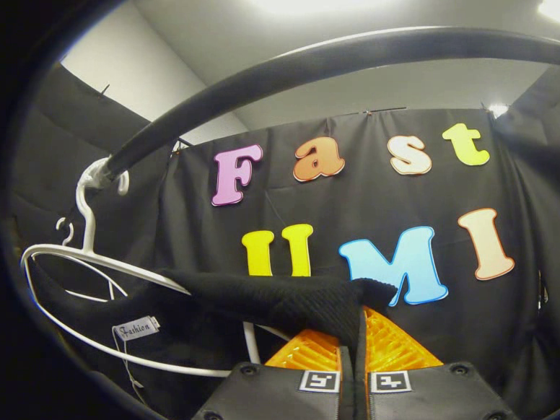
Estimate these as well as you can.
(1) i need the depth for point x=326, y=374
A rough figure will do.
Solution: 6 cm
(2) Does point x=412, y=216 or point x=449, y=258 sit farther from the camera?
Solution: point x=412, y=216
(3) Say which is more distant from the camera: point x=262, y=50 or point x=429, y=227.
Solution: point x=262, y=50
